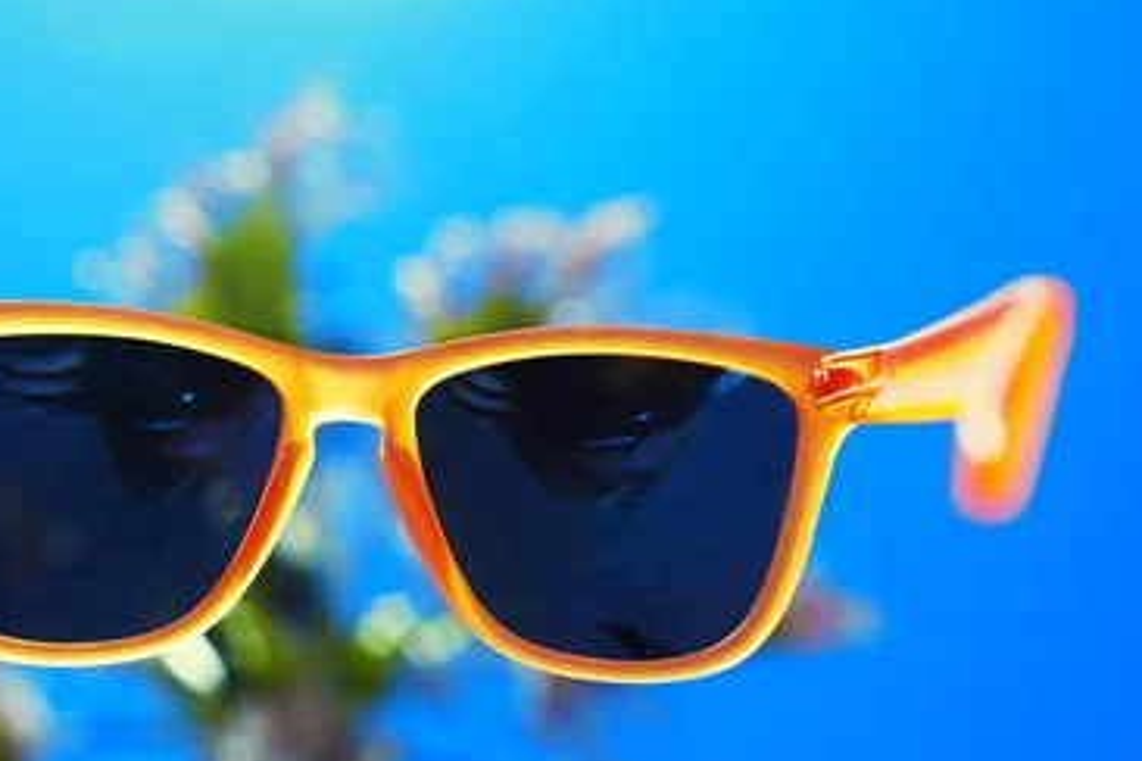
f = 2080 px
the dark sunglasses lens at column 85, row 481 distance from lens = 31.8 centimetres
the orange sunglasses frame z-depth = 32.1 centimetres
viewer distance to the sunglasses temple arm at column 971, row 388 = 28.8 centimetres
